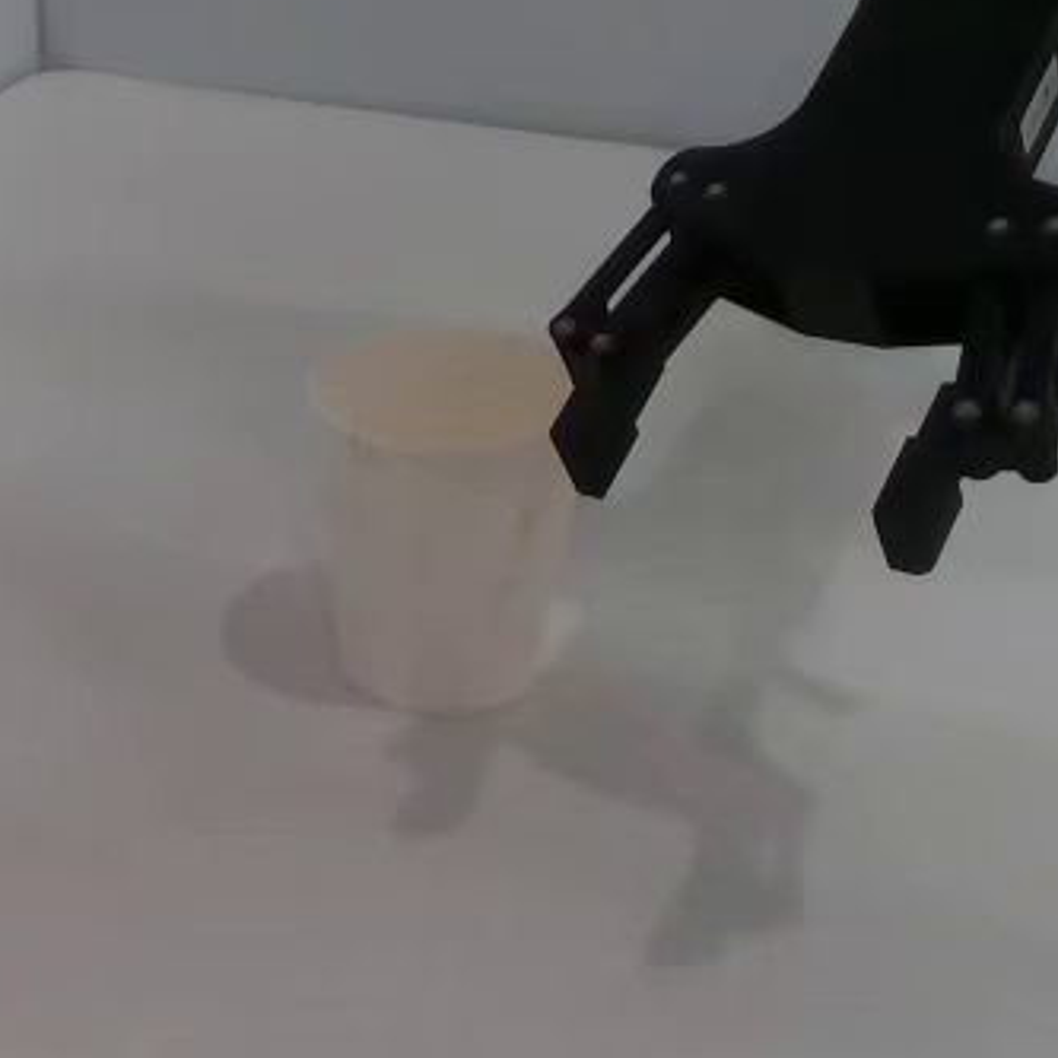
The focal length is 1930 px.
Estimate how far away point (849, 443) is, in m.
0.637
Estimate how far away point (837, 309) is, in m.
0.390
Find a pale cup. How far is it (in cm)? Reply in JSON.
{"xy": [443, 519], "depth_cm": 45.2}
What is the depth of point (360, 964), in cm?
40.5
